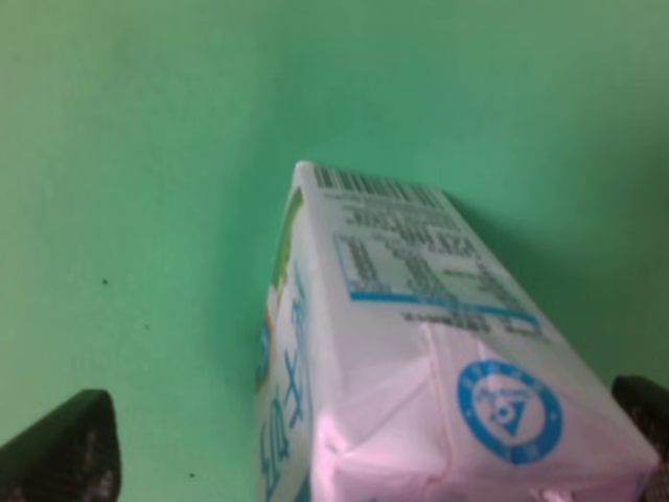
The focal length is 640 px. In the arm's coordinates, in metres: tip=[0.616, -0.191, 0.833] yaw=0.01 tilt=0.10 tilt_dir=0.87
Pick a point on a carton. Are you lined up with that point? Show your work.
Carton: pixel (418, 356)
Going straight down, the gripper lands at: (322, 283)
Gap right in the picture ≈ 0.005 m
Gap up in the picture ≈ 0.027 m, ignoring height (the point only appears below the landing spot because of the viewpoint)
Picture right, in the arm's axes = (cos(yaw), sin(yaw)) = (cos(0.01), sin(0.01)) = (1.000, 0.010)
Picture up, in the arm's axes = (-sin(yaw), cos(yaw)) = (-0.010, 1.000)
Move = gap right * picture right + gap up * picture up = 0.005 * (1.000, 0.010) + 0.027 * (-0.010, 1.000) = (0.005, 0.027) m
New position = tip + move = (0.616, -0.191) + (0.005, 0.027) = (0.621, -0.164) m
Distance to move = sqrt(0.005^2 + 0.027^2) = 0.027 m
Lined up (within 0.02 m)? 0.027 >= 0.02, so no
